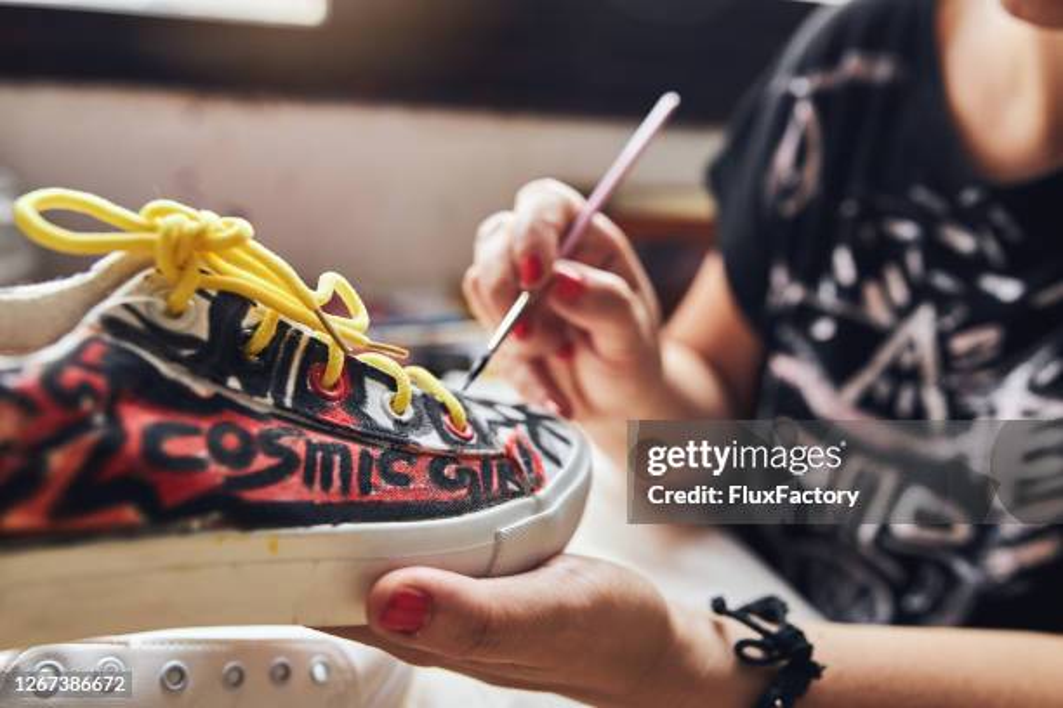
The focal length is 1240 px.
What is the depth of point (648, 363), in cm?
52.0
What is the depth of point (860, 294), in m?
0.561
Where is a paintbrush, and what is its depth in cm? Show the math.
Position in the image: (584, 217)
Endpoints: (462, 387), (674, 92)
Size in pixels = √((674 − 462)² + (387 − 92)²) = 363 px
Physical size ≈ 14.4 cm
Depth = focal length × physical size ÷ size in pixels = 1240 × 14.4 ÷ 363 = 49.2 cm
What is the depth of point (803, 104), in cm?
59.6
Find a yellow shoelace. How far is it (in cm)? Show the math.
Position in the image: (233, 273)
Endpoints: (39, 190), (462, 408)
Size in pixels = √((462 − 39)² + (408 − 190)²) = 476 px
Physical size ≈ 13.1 cm
Depth = focal length × physical size ÷ size in pixels = 1240 × 13.1 ÷ 476 = 34.1 cm
